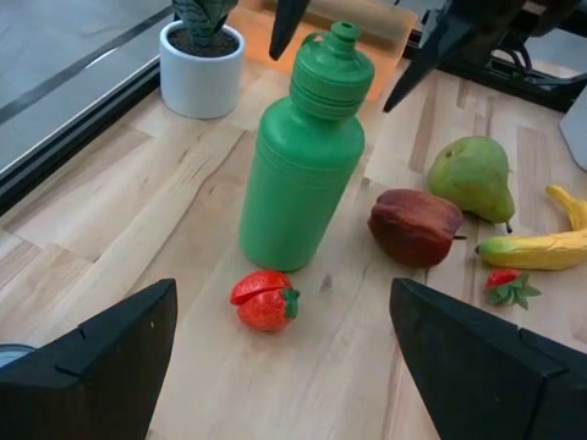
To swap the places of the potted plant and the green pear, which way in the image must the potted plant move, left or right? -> right
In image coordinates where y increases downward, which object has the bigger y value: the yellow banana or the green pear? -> the yellow banana
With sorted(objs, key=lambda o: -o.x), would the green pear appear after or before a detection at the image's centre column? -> before
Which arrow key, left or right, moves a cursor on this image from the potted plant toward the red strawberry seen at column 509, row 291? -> right
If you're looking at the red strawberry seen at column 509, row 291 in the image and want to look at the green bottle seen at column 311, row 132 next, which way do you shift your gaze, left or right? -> left
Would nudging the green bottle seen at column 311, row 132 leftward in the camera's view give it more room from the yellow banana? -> yes
